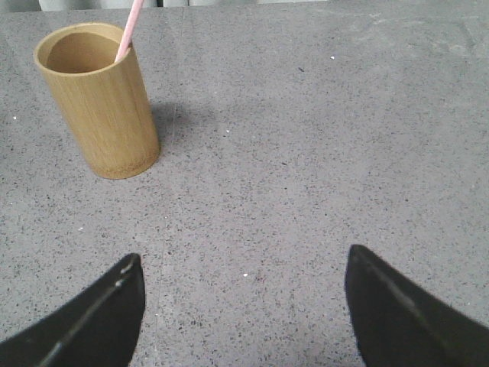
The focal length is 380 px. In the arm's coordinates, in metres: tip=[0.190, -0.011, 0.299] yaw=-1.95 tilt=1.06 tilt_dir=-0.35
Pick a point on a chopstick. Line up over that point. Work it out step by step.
Chopstick: pixel (128, 29)
Where the gripper would land: below the image
Error right in the image ≈ -0.095 m
Error up in the image ≈ 0.233 m
Image right, in the arm's axes = (cos(yaw), sin(yaw)) = (cos(-1.95), sin(-1.95)) = (-0.370, -0.929)
Image up, in the arm's axes = (-sin(yaw), cos(yaw)) = (0.929, -0.370)
Move = error right × image right + error up × image up = -0.095 × (-0.370, -0.929) + 0.233 × (0.929, -0.370) = (0.252, 0.002) m
Target = tip + move = (0.190, -0.011) + (0.252, 0.002) = (0.442, -0.009) m
Length of the move = √(0.252² + 0.002²) = 0.252 m
Already lined up (within 0.02 m)? 0.252 ≥ 0.02, so no
